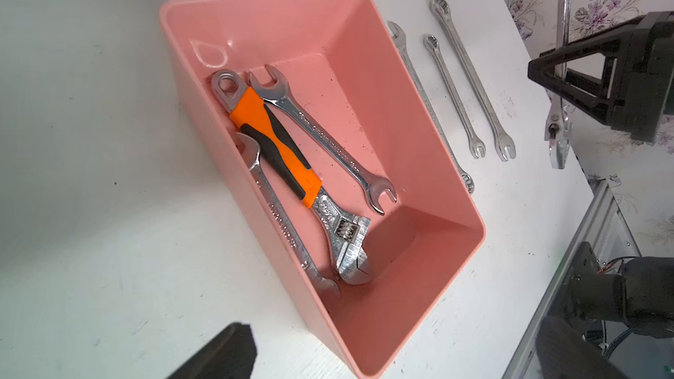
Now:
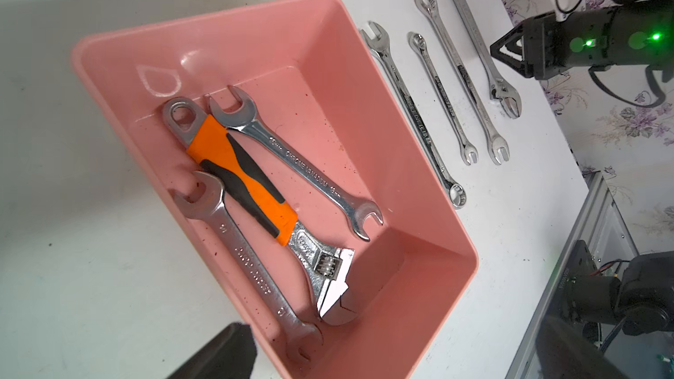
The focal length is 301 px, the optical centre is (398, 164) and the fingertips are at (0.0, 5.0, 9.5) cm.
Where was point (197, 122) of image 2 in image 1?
[240, 92]
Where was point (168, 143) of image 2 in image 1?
[215, 108]
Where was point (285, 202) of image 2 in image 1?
[311, 169]
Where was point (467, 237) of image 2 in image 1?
[478, 215]
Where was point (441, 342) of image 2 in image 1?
[448, 319]
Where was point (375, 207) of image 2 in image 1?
[389, 185]
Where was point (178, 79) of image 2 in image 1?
[225, 54]
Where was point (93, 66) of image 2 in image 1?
[174, 26]
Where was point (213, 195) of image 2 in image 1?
[251, 154]
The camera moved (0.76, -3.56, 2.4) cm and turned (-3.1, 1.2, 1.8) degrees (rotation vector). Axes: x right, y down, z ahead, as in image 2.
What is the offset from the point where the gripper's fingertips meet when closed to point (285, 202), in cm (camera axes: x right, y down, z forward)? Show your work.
Same point in image 1: (311, 169)
Lens distortion: small
With the camera's turn undone = (311, 169) rotated by (3.1, -1.2, -1.8) degrees = (304, 156)
Shift in y = 156 - 202 = -46 px
Pixels from centre = 156 - 164 = -8 px
Depth = (focal length · move down - pixels from centre · move ahead) / shift = (301 · (-3.56) - (-8) · 2.4) / (-46) = (-1071.56 - (-19.2)) / (-46) = -1052.36 / (-46) = 22.9 cm
Right of the camera ≈ -8.6 cm
Down from the camera ≈ 2.7 cm
From the fingertips = (right, down, depth) - fingertips = (-8.6, 2.7, 22.9) - (0.0, 5.0, 9.5) = (-8.6, -2.3, 13.4) cm
Would closing now pinch that exact spot? no
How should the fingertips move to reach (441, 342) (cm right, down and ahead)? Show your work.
Same point in image 1: (448, 319)
Lens distortion: small
With the camera's turn undone = (448, 319) rotated by (3.1, -1.2, -1.8) degrees = (445, 297)
Shift in y = 297 - 342 = -45 px
Pixels from centre = 297 - 164 = 133 px
Depth = (focal length · move down - pixels from centre · move ahead) / shift = (301 · (-3.56) - 133 · 2.4) / (-45) = (-1071.56 - 319.2) / (-45) = -1390.76 / (-45) = 30.9 cm
Right of the camera ≈ 4.4 cm
Down from the camera ≈ 17.2 cm
From the fingertips = (right, down, depth) - fingertips = (4.4, 17.2, 30.9) - (0.0, 5.0, 9.5) = (4.4, 12.2, 21.4) cm
Would closing now pinch that exact spot? no
